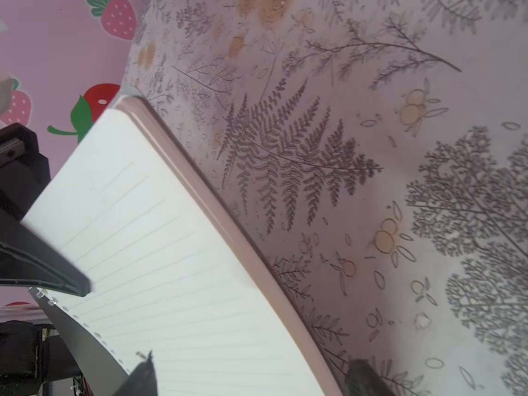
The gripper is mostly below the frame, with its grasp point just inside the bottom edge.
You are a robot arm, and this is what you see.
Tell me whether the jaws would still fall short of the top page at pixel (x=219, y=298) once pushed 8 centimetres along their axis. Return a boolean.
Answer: False
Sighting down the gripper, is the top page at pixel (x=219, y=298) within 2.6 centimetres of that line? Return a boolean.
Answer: True
